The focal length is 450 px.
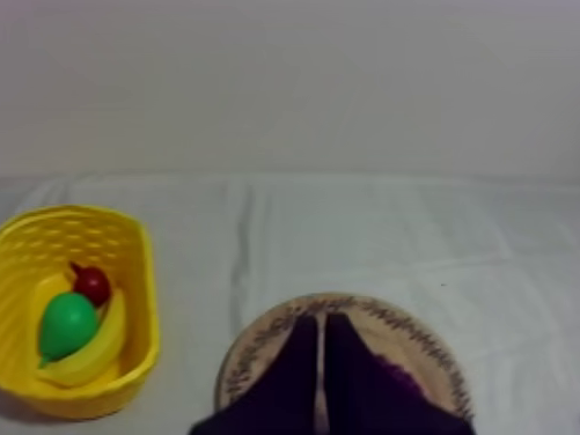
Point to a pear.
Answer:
[67,326]

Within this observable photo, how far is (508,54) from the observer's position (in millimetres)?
706

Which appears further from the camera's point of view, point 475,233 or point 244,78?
point 475,233

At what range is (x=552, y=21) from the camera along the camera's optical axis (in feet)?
2.172

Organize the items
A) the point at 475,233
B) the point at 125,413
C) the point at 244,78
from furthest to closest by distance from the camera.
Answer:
1. the point at 475,233
2. the point at 244,78
3. the point at 125,413

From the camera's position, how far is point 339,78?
0.690 m

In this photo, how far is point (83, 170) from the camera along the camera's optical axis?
677mm

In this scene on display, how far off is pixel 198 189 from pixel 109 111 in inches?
7.89

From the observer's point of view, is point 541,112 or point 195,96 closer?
point 195,96

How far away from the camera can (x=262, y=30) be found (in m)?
0.596

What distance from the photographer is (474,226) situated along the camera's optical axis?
0.829m

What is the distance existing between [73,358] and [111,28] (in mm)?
423

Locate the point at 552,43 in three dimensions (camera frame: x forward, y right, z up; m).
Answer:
(0.699, 0.496, 0.335)

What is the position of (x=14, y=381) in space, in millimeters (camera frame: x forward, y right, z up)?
(393, -299, -175)

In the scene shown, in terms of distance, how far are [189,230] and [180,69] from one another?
24.1 centimetres

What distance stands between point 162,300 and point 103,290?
0.284 feet

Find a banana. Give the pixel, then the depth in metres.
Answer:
(85, 366), 0.447 metres

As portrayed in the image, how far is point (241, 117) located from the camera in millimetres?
700

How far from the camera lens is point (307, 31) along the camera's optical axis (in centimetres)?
61.5

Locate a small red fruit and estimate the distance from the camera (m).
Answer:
[93,284], 0.515 m
